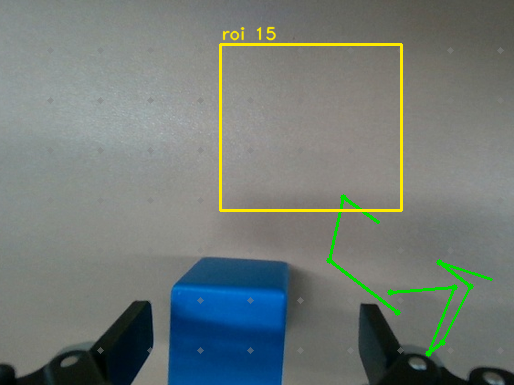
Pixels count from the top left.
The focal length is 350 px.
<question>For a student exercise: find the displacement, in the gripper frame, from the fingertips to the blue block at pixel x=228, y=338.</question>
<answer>0.012 m left; 0.002 m down; 0.018 m back</answer>
